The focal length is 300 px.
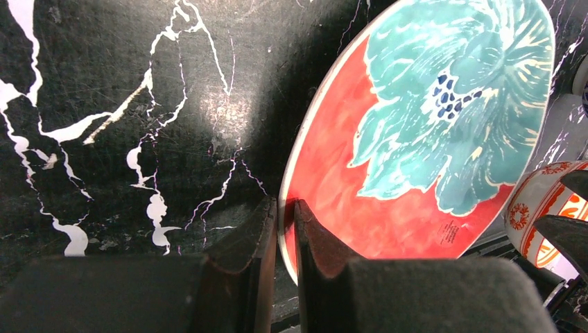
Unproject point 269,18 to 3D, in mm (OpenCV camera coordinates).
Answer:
(-8, -64, 126)

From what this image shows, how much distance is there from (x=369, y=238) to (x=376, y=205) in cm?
2.4

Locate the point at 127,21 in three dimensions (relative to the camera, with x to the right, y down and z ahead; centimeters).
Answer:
(-5.6, -5.1, 10.3)

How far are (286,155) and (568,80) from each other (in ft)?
1.054

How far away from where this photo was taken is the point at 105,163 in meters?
0.117

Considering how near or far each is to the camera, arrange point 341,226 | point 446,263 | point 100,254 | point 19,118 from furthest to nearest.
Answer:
point 341,226 > point 100,254 > point 19,118 > point 446,263

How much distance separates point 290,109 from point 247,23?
1.74 inches

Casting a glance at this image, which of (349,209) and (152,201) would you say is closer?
(152,201)

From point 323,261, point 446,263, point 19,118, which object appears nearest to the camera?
point 446,263

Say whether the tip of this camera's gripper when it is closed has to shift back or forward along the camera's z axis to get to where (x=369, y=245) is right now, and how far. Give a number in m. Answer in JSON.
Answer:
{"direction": "forward", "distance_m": 0.057}

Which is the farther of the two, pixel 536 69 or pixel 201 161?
pixel 536 69

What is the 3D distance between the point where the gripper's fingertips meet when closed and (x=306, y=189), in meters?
0.014

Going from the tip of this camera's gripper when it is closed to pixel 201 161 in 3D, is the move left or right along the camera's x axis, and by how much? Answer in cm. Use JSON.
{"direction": "left", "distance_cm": 3.8}

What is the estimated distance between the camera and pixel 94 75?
4.10 inches

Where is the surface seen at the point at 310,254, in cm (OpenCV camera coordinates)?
(0.6, 2.2, 7.8)

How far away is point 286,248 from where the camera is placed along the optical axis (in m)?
0.152

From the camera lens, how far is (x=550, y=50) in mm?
186

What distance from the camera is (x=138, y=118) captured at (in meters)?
0.117

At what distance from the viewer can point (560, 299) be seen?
1.136ft

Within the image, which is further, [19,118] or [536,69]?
[536,69]

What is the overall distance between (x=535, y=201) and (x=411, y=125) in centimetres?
18.1

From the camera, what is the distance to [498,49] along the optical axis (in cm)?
18.3

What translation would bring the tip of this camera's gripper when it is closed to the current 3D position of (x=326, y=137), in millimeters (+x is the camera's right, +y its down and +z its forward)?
(21, -33, -4)

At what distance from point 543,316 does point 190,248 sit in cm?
14.7

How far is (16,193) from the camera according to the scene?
10.7cm

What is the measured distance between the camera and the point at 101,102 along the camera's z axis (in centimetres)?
10.8

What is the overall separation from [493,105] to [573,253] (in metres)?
0.106
